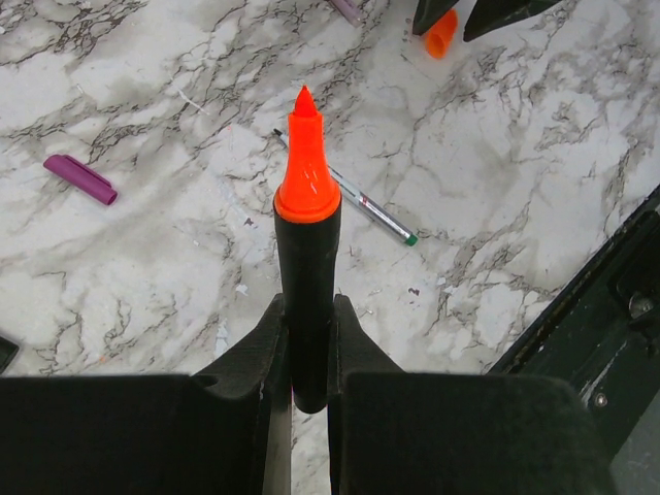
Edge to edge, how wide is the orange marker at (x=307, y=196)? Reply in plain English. Close to 1.5 centimetres.
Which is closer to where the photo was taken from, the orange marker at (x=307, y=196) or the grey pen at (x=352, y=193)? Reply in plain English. The orange marker is closer.
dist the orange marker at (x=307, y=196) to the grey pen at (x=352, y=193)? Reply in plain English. It's about 21.5 centimetres.
